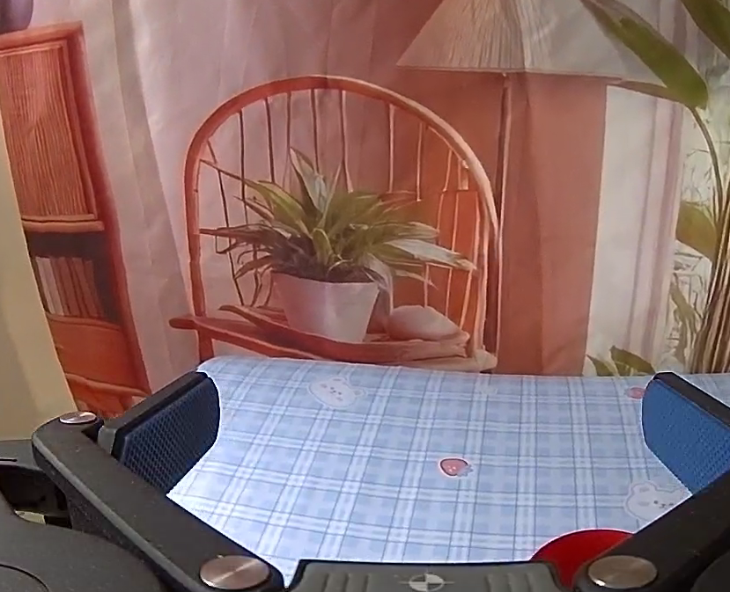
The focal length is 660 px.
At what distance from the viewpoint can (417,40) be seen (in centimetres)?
63.3

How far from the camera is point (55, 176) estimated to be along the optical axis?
0.84 m

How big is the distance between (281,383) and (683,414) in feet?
1.98

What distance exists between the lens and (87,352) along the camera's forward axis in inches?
38.51

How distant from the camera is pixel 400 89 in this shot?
0.66 m

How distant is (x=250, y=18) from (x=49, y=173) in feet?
1.26

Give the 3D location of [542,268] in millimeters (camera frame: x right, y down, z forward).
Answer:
(197, -29, 718)

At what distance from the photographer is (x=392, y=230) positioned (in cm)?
74.0

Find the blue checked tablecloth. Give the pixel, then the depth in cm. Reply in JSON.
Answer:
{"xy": [440, 420], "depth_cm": 62.4}

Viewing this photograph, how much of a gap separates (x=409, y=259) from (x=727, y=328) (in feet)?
1.26

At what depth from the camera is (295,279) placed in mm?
804

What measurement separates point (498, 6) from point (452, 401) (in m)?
0.40

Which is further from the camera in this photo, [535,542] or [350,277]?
[350,277]

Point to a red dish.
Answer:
(580, 547)

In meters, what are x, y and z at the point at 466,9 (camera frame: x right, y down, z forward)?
(0.098, -0.283, 0.606)

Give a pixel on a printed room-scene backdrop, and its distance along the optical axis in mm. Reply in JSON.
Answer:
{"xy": [396, 25], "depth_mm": 632}

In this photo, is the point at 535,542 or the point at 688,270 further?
the point at 688,270

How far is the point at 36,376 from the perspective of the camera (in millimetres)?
1113

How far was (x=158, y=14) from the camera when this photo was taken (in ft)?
2.27
